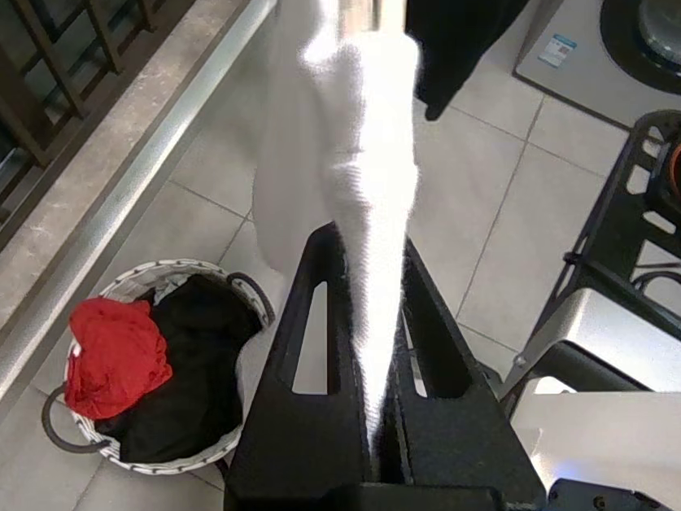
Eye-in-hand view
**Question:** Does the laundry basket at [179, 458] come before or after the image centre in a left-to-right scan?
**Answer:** before

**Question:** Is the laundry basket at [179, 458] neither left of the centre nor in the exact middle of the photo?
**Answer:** no

